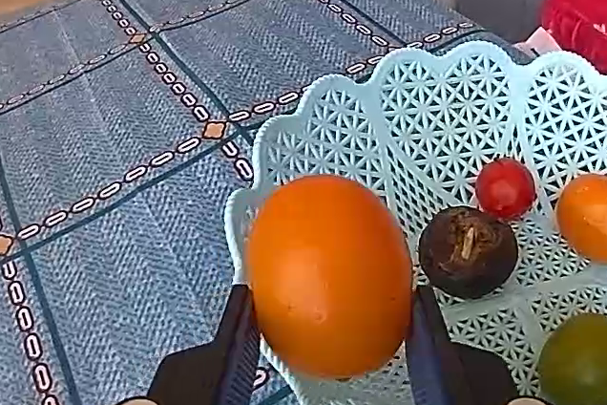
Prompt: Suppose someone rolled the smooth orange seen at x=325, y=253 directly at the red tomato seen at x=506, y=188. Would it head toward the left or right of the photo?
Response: Right.

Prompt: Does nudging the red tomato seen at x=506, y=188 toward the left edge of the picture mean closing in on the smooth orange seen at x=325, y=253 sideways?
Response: Yes.

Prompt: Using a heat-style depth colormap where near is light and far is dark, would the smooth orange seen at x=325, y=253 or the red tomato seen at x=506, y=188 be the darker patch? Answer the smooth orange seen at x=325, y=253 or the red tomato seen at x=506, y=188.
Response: The red tomato.

